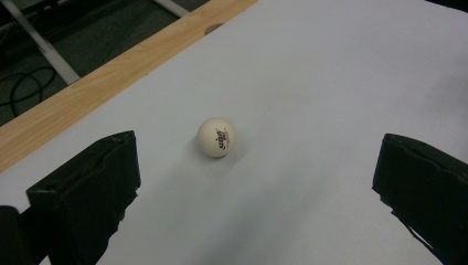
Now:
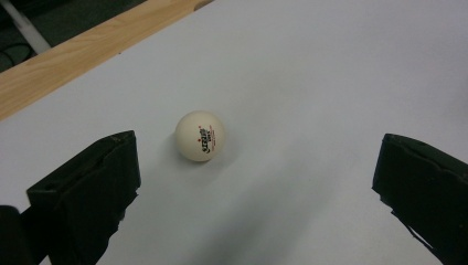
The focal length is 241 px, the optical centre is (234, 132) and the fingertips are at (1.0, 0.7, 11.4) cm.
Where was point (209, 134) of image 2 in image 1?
[224, 134]
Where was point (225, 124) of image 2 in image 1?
[236, 126]
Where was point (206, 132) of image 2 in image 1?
[221, 133]
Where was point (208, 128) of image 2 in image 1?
[223, 130]
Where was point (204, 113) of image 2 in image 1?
[219, 118]
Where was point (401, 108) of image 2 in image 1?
[391, 111]
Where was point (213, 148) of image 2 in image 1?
[228, 145]
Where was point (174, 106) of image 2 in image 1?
[194, 115]
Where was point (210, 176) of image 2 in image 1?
[224, 170]
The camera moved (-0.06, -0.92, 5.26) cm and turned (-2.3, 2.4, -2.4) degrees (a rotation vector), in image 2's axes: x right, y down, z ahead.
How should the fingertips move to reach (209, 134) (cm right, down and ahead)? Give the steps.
In image 1: (224, 134)
Lens distortion: small
Corrected for the turn = (224, 134) rotated by (2.3, -2.4, 2.4) degrees = (214, 124)
Disparity in y = 124 - 134 = -10 px
Pixels from centre = 124 - 132 = -8 px
Depth = (focal length * move down - pixels from centre * move ahead) / disparity = (241 * (-0.92) - (-8) * 5.26) / (-10) = (-221.72 - (-42.08)) / (-10) = -179.64 / (-10) = 18.0 cm
Right of the camera = (x - centre x) * depth / focal length = (209 - 234) * 18.0 / 241 = -1.9 cm
Down from the camera = (y - centre y) * depth / focal length = (134 - 132) * 18.0 / 241 = 0.1 cm
From the fingertips = (right, down, depth) - fingertips = (-1.9, 0.1, 18.0) - (1.0, 0.7, 11.4) = (-2.9, -0.6, 6.6) cm
Between the fingers? no
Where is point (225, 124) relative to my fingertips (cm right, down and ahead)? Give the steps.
In image 1: (236, 126)
Lens distortion: small
Corrected for the turn = (236, 126) rotated by (2.3, -2.4, 2.4) degrees = (226, 116)
Disparity in y = 116 - 124 = -8 px, too small to triangulate
Estimated depth ~ 22.3 cm
Right of the camera = (x - centre x) * depth / focal length = (225 - 234) * 22.3 / 241 = -0.8 cm
Down from the camera = (y - centre y) * depth / focal length = (124 - 132) * 22.3 / 241 = -0.7 cm
From the fingertips = (right, down, depth) - fingertips = (-0.8, -0.7, 22.3) - (1.0, 0.7, 11.4) = (-1.8, -1.4, 10.9) cm
Between the fingers? no
